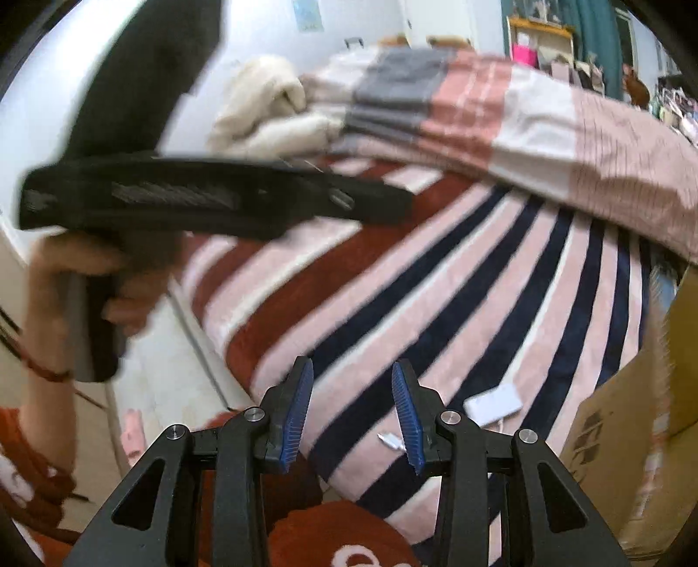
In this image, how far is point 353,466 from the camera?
19.8 cm

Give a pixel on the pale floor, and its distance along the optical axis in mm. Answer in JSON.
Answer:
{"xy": [174, 370], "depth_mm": 895}

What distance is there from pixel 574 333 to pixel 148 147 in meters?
0.39

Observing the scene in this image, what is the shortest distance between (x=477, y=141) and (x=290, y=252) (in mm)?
402

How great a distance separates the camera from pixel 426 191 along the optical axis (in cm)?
44.1

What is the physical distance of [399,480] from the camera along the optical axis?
0.593 feet

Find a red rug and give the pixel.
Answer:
(340, 541)

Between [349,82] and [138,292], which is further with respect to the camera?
[349,82]

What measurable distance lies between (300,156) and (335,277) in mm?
458

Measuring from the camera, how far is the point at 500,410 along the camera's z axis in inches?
7.47

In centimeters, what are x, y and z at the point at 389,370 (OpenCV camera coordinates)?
(4.1, 7.0, 24.8)

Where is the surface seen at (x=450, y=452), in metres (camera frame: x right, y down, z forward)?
(0.030, 0.044, 0.063)

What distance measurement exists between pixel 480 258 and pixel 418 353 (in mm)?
164

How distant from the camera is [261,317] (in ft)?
1.04

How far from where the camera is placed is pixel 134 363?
0.95 m

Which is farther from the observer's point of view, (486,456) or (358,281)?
(358,281)

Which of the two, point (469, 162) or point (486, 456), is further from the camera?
point (469, 162)

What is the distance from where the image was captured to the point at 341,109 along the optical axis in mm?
548

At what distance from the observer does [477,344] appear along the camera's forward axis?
0.25 m
